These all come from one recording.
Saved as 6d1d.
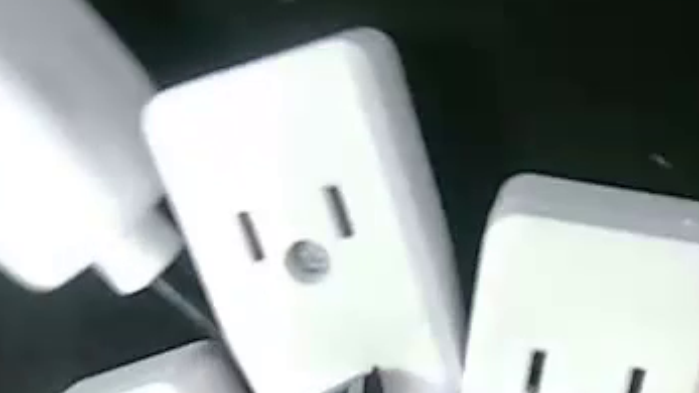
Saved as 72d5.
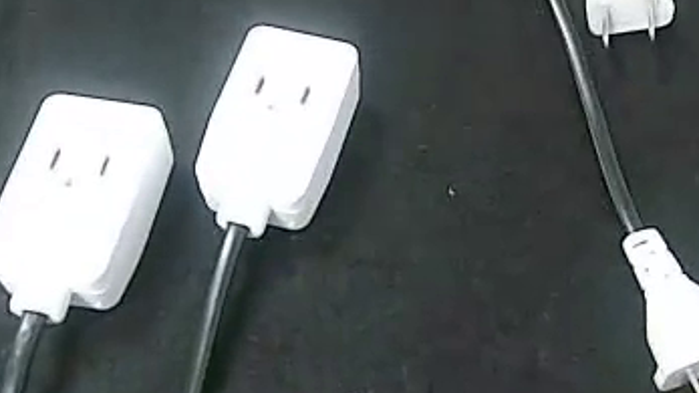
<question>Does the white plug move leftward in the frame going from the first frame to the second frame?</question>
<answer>yes</answer>
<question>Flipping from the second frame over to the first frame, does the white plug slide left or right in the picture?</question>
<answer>right</answer>
